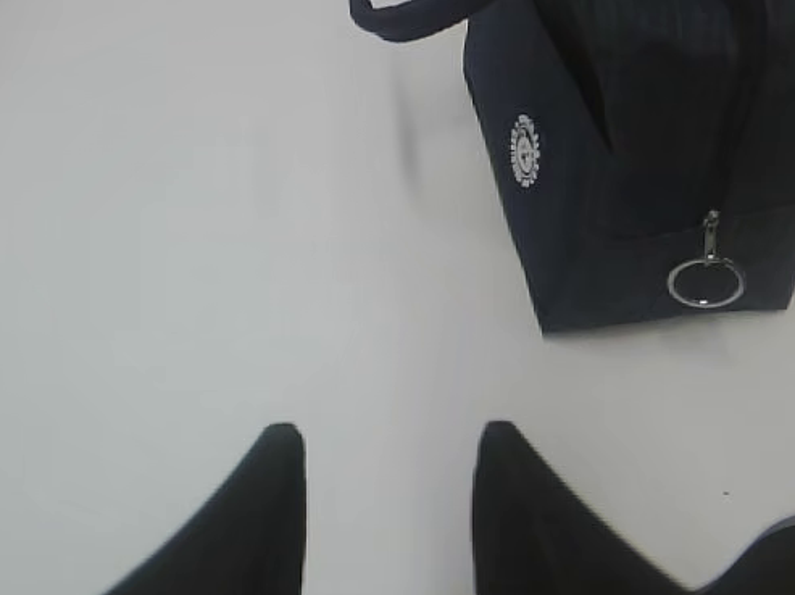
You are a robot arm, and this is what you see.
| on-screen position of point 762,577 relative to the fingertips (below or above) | below |
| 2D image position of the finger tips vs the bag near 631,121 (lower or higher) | lower |
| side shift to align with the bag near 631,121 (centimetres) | right 9.1 |
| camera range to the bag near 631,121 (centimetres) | 29.4 |
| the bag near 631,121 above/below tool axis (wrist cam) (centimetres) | up 2.2 |
